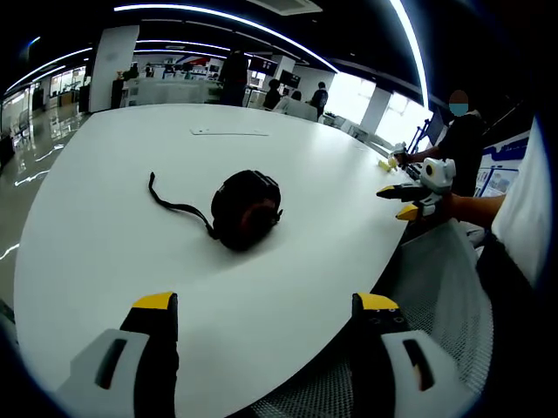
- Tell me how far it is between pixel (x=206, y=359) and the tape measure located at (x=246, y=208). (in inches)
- Around 6.2 inches.
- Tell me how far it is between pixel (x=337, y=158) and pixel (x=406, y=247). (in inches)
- Around 20.2 inches.
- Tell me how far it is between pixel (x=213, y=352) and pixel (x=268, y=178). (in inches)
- Around 7.9 inches.
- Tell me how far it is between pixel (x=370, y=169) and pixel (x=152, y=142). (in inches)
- Around 36.7 inches.
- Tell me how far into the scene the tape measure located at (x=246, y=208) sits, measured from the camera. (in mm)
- The camera is 193 millimetres from the tape measure located at (x=246, y=208).
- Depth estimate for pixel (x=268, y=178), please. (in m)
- Maybe 0.222 metres.
